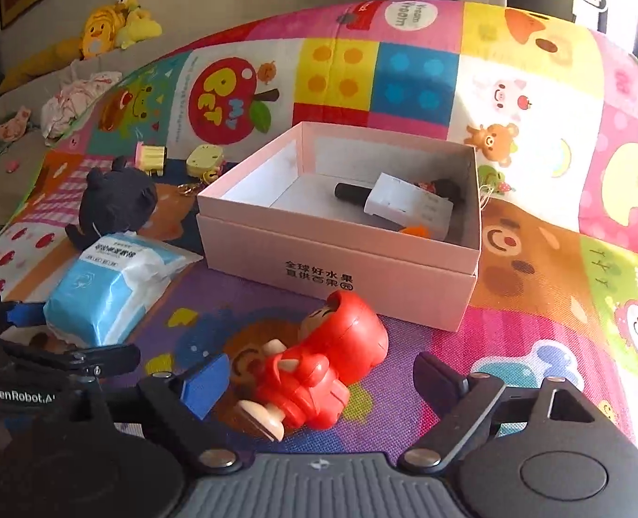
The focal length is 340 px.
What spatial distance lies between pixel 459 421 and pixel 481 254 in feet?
0.83

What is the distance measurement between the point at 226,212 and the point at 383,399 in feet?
0.53

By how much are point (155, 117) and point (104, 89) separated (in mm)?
785

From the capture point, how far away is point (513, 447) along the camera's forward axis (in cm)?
5.2

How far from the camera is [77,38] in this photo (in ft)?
3.65

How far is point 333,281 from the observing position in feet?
0.77

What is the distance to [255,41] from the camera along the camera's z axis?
1.396 ft

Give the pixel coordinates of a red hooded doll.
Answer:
[320,360]

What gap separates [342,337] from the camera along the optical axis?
0.14 m

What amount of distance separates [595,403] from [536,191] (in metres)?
0.30

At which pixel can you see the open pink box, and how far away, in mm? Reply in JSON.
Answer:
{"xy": [339, 276], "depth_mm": 231}

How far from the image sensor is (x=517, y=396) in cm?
7.6

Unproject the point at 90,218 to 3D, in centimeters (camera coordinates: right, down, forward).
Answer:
(-21.7, -4.1, 27.7)

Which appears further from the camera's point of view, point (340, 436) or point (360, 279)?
point (360, 279)

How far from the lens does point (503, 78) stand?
1.114ft

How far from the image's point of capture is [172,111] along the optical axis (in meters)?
0.47

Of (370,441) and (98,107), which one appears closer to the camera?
(370,441)

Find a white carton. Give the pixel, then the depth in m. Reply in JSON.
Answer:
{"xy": [404, 199], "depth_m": 0.305}

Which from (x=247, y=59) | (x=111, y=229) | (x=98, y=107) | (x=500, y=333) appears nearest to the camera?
(x=500, y=333)

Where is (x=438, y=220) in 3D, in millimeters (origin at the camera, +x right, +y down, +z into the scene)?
(107, -35, 296)
